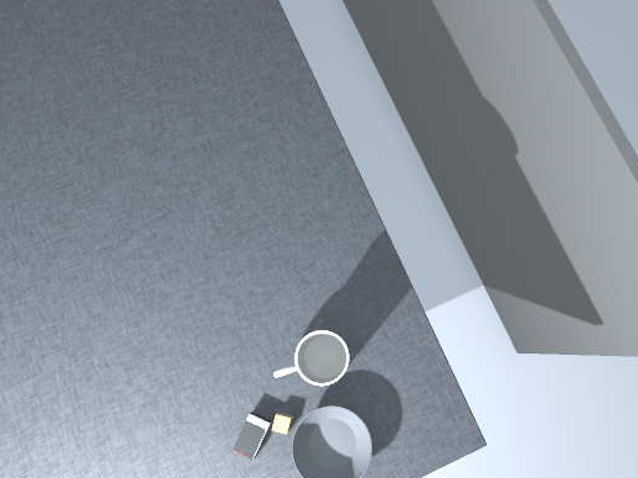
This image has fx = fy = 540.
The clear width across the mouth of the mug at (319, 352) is 65 millimetres.
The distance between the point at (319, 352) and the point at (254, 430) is 142 millimetres.
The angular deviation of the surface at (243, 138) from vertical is 90 degrees.
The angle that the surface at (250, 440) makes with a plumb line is 90 degrees.
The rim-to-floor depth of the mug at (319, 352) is 94 millimetres.
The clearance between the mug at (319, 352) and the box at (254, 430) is 67 millimetres.
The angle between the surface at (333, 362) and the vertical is 90 degrees.
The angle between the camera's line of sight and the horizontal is 78 degrees.
